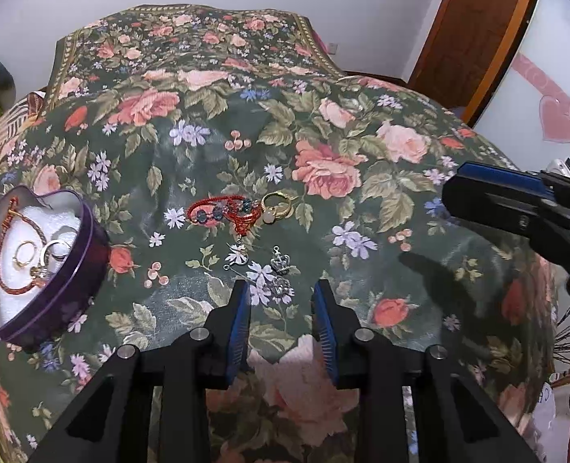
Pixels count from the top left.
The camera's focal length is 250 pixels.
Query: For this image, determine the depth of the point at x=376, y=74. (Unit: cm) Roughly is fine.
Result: I'd say 172 centimetres.
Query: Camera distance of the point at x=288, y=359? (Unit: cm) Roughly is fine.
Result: 11 centimetres.
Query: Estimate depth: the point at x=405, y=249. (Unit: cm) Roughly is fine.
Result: It's 14 centimetres away.
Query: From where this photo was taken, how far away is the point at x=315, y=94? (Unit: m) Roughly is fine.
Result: Close to 0.20 metres.
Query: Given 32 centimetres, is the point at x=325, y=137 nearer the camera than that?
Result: yes
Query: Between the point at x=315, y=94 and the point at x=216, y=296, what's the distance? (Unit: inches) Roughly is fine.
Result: About 7 inches.
